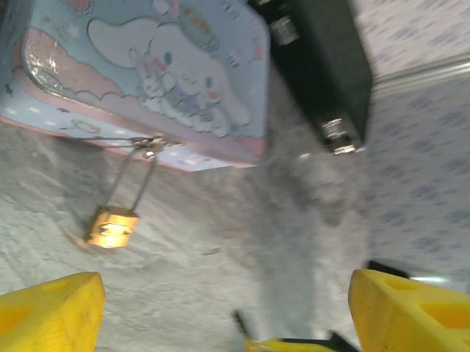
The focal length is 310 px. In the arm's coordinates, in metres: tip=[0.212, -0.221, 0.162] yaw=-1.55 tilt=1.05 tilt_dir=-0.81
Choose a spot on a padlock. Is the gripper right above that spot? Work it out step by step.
Padlock: pixel (111, 227)
Spot straight below the gripper: (30, 258)
Offset right in the picture ≈ 0.040 m
Offset up in the picture ≈ 0.019 m
Picture right, in the arm's axes = (cos(yaw), sin(yaw)) = (cos(-1.55), sin(-1.55)) = (0.021, -1.000)
Picture up, in the arm's axes = (-sin(yaw), cos(yaw)) = (1.000, 0.021)
Move = offset right × picture right + offset up × picture up = 0.040 × (0.021, -1.000) + 0.019 × (1.000, 0.021) = (0.020, -0.040) m
New position = tip + move = (0.212, -0.221) + (0.020, -0.040) = (0.232, -0.261) m
Length of the move = √(0.020² + (-0.040)²) = 0.045 m
Lined up (within 0.02 m)? 0.045 ≥ 0.02, so no
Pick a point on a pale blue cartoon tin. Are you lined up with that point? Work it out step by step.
Pale blue cartoon tin: pixel (138, 61)
Spot straight below the gripper: (30, 258)
Offset right in the picture ≈ 0.015 m
Offset up in the picture ≈ 0.107 m
Picture right, in the arm's axes = (cos(yaw), sin(yaw)) = (cos(-1.55), sin(-1.55)) = (0.021, -1.000)
Picture up, in the arm's axes = (-sin(yaw), cos(yaw)) = (1.000, 0.021)
Move = offset right × picture right + offset up × picture up = 0.015 × (0.021, -1.000) + 0.107 × (1.000, 0.021) = (0.107, -0.013) m
New position = tip + move = (0.212, -0.221) + (0.107, -0.013) = (0.319, -0.234) m
Length of the move = √(0.107² + (-0.013)²) = 0.108 m
Lined up (within 0.02 m)? 0.108 ≥ 0.02, so no
